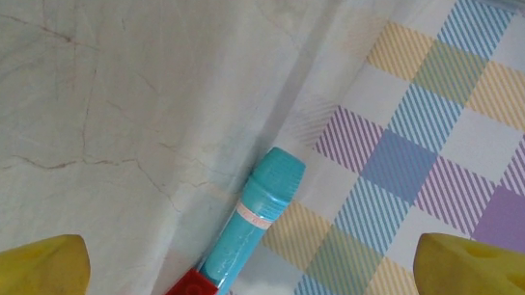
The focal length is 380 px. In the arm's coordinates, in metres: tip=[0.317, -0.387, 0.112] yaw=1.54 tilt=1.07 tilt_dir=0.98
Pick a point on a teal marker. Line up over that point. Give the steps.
Teal marker: pixel (255, 214)
Spot straight below the gripper: (19, 102)
Gap right in the picture ≈ 0.090 m
Gap up in the picture ≈ -0.242 m
Picture right, in the arm's axes = (cos(yaw), sin(yaw)) = (cos(1.54), sin(1.54)) = (0.031, 1.000)
Picture up, in the arm's axes = (-sin(yaw), cos(yaw)) = (-1.000, 0.031)
Move = gap right × picture right + gap up × picture up = 0.090 × (0.031, 1.000) + (-0.242) × (-1.000, 0.031) = (0.245, 0.082) m
Goal = tip + move = (0.317, -0.387) + (0.245, 0.082) = (0.562, -0.305) m
Length of the move = √(0.245² + 0.082²) = 0.258 m
Already lined up (within 0.02 m)? 0.258 ≥ 0.02, so no
